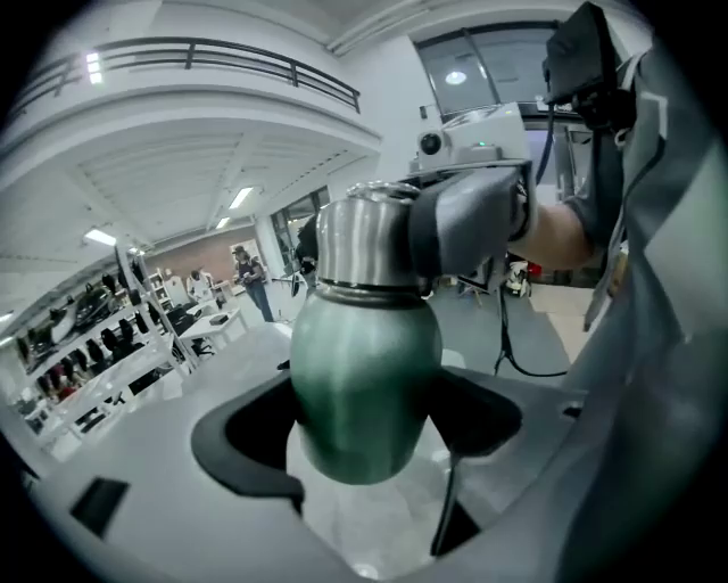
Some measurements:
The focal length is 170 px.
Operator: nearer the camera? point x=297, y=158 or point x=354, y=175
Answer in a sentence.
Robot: Between point x=297, y=158 and point x=354, y=175, the one closer to the camera is point x=297, y=158.
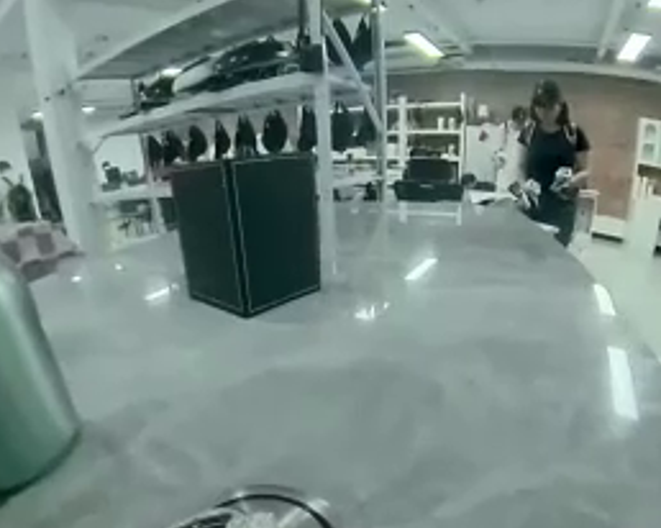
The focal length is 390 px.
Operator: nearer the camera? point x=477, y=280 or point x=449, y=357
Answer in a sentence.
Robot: Between point x=477, y=280 and point x=449, y=357, the one closer to the camera is point x=449, y=357.
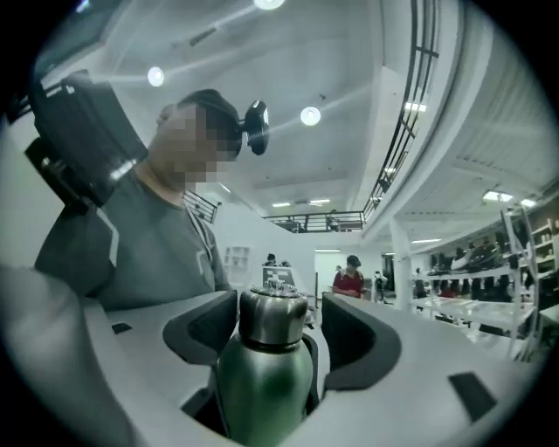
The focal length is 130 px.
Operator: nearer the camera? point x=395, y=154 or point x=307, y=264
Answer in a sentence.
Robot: Between point x=395, y=154 and point x=307, y=264, the one closer to the camera is point x=395, y=154.
